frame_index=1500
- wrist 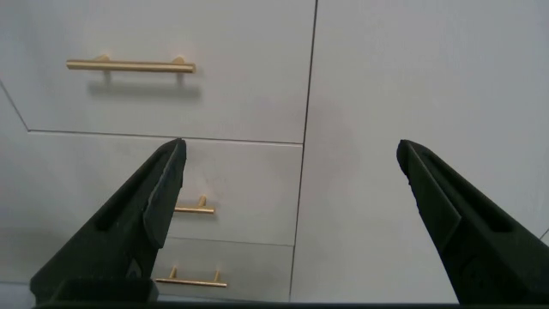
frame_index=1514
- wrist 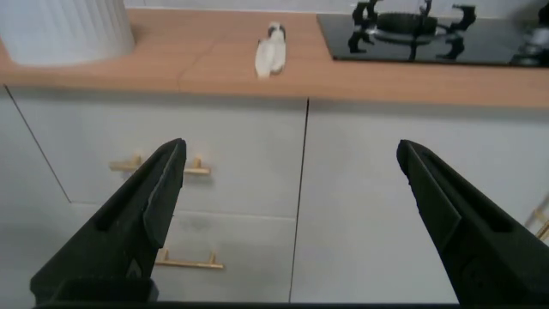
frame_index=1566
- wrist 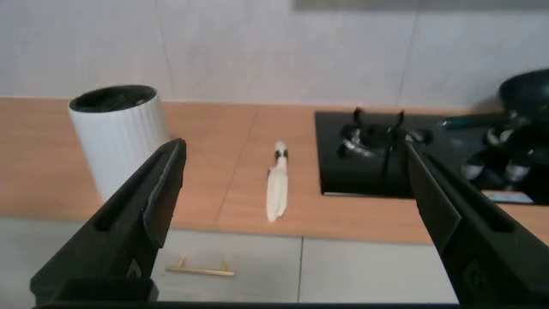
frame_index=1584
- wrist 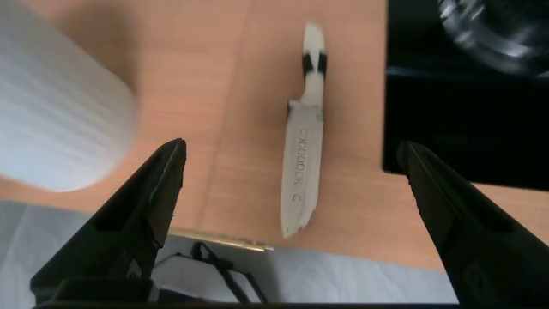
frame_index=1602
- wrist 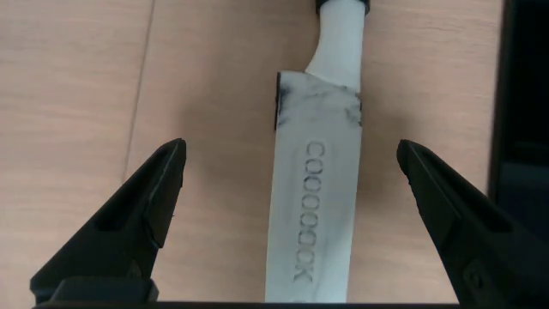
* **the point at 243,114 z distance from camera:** 16.4 centimetres
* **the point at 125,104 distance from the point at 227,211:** 9.0 centimetres
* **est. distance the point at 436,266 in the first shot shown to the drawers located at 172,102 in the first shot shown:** 53.2 centimetres
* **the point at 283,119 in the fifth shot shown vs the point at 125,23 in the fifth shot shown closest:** The point at 283,119 in the fifth shot shown
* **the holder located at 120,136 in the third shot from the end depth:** 44.8 centimetres
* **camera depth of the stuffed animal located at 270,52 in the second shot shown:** 36.3 centimetres
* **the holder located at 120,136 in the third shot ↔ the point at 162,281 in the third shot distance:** 35.1 centimetres
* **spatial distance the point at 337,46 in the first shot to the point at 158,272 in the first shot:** 56.3 centimetres
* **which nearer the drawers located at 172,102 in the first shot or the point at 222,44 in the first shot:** The point at 222,44 in the first shot
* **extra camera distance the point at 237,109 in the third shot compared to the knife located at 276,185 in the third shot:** 34.9 centimetres
